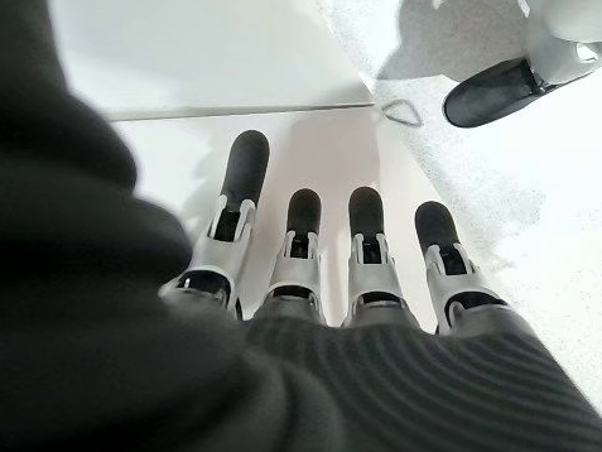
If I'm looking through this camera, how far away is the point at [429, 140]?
Roughly 51.0 centimeters
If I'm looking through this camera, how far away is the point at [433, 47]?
Roughly 48.1 centimeters
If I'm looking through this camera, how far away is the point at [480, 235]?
Roughly 51.9 centimeters
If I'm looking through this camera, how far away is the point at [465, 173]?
Roughly 50.6 centimeters
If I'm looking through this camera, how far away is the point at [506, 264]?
Roughly 51.6 centimeters
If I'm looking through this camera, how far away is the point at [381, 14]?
Roughly 48.8 centimeters
